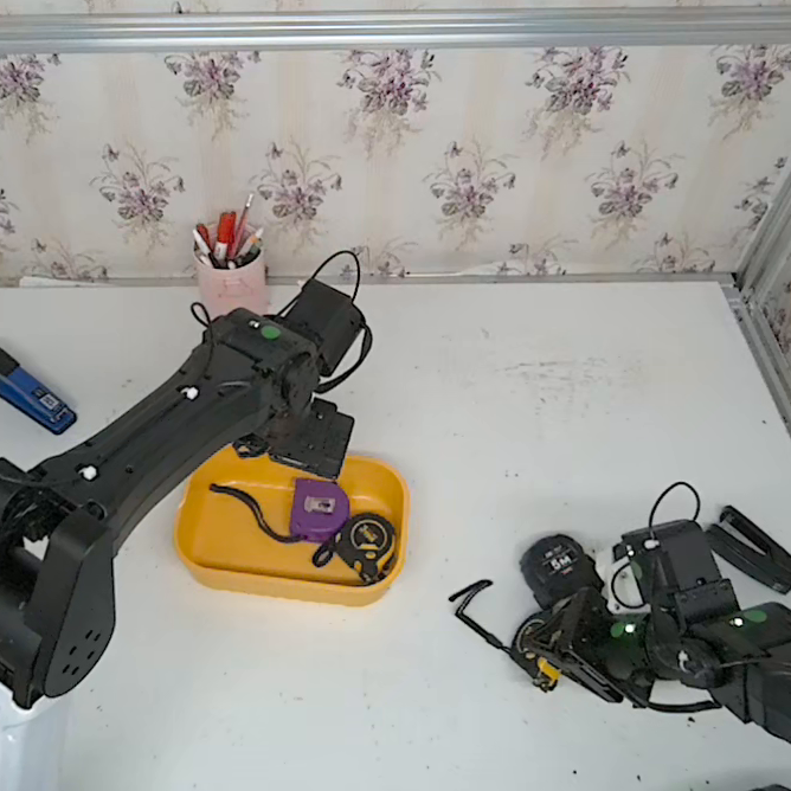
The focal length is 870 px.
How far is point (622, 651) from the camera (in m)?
0.743
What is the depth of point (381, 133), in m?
1.103
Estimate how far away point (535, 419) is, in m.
1.085
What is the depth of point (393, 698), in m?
0.862
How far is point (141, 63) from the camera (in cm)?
102.6
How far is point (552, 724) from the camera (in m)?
0.849
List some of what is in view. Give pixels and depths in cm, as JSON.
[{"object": "blue stapler", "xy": [6, 379], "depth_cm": 108.2}]
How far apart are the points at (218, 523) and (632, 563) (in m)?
0.455
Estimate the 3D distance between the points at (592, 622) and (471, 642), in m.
0.167
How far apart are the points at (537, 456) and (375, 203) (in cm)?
39.8
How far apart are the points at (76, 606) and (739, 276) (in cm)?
111.6
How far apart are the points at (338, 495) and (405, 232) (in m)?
0.427
